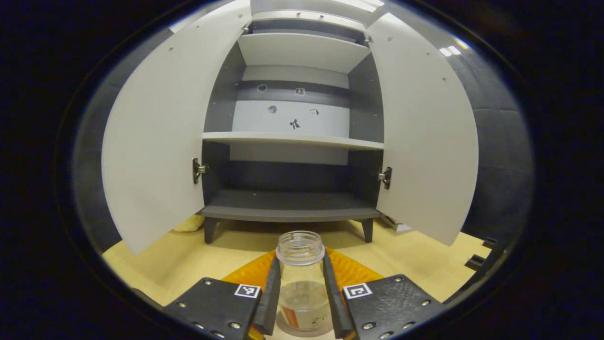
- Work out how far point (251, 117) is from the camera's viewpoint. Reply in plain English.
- In this image, the depth of point (251, 117) is roughly 0.576 metres.
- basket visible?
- No
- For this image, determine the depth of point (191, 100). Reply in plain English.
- Point (191, 100) is at a depth of 0.225 metres.
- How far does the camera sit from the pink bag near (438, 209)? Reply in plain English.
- I can't see the pink bag here.
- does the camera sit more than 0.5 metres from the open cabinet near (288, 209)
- No
